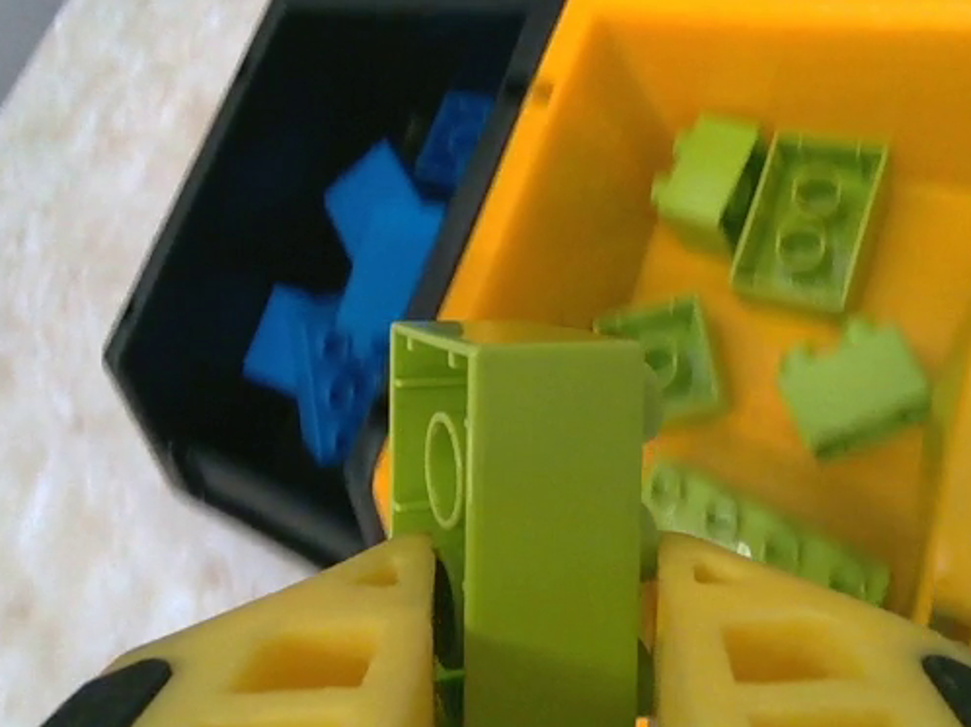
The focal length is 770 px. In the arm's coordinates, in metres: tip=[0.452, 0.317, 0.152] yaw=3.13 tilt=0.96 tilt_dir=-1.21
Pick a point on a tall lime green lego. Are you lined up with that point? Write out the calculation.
Tall lime green lego: at (543, 517)
Going straight down, the gripper lands at: (537, 578)
Error right in the picture ≈ 0.009 m
Error up in the picture ≈ 0.004 m
Picture right, in the arm's axes = (cos(yaw), sin(yaw)) = (cos(3.13), sin(3.13)) = (-1.000, 0.012)
Picture up, in the arm's axes = (-sin(yaw), cos(yaw)) = (-0.012, -1.000)
Move = error right × picture right + error up × picture up = 0.009 × (-1.000, 0.012) + 0.004 × (-0.012, -1.000) = (-0.009, -0.004) m
Target = tip + move = (0.452, 0.317) + (-0.009, -0.004) = (0.443, 0.313) m
Distance to move = √((-0.009)² + (-0.004)²) = 0.010 m
Lined up (within 0.02 m)? 0.010 < 0.02, so yes
